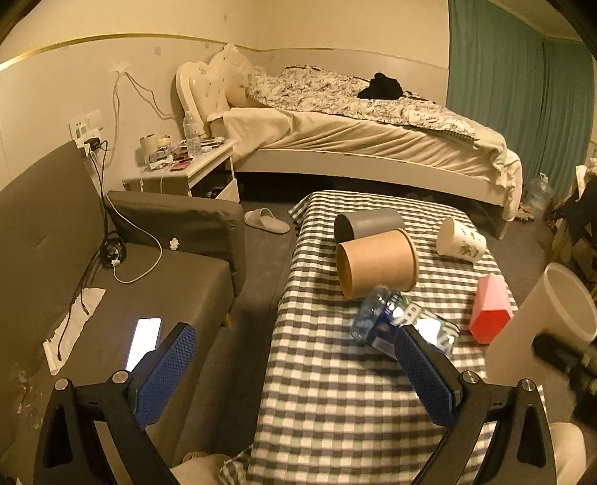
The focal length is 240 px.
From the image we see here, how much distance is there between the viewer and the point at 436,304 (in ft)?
0.989

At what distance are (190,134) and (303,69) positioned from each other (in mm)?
1330

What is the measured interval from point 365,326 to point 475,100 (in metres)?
3.134

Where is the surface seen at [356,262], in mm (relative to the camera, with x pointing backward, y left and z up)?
(-272, -67, -23)

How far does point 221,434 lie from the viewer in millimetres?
524

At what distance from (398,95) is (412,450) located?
2.042 meters

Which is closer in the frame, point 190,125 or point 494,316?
point 494,316

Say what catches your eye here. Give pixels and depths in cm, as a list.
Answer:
- brown kraft cup (376,263): 27.2 cm
- grey cup (369,223): 34.3 cm
- white leaf-printed cup (461,239): 33.7 cm

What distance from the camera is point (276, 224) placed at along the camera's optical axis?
51.45 inches

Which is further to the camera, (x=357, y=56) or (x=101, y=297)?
(x=357, y=56)

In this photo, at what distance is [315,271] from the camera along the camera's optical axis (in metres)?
0.353

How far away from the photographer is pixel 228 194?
123.9 cm

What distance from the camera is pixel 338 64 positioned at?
2.050m

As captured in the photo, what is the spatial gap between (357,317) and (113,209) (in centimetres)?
85.5

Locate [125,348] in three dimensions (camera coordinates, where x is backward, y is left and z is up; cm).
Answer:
(-42.2, 40.9, -24.3)

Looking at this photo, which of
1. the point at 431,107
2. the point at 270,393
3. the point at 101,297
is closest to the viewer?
the point at 270,393

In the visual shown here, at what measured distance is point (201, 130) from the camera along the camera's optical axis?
4.036 ft

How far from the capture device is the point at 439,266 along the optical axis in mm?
363
